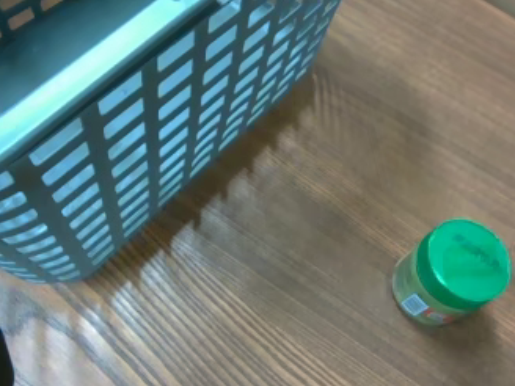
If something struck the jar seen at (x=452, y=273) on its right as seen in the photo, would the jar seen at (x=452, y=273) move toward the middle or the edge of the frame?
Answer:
the middle
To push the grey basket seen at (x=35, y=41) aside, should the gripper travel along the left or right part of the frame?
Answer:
left
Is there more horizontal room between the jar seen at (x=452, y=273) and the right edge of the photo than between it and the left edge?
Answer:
no
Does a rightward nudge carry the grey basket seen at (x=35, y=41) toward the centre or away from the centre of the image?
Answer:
toward the centre
